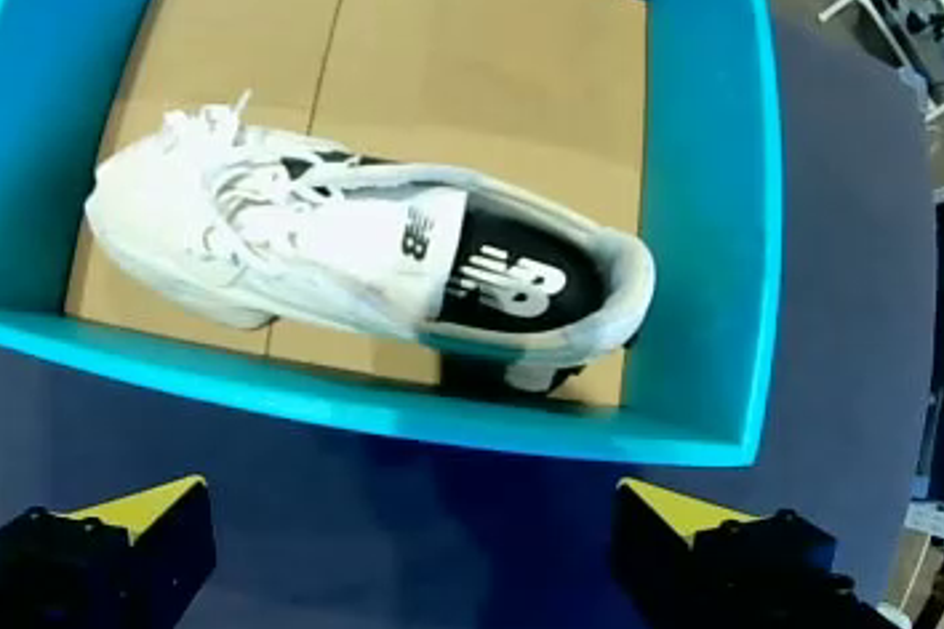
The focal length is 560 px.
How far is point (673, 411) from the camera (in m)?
0.247
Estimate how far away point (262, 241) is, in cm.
23.5
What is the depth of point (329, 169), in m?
0.236
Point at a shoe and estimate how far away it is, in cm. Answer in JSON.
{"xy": [254, 227], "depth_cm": 23.6}
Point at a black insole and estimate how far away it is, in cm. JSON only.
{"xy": [521, 281], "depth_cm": 27.8}
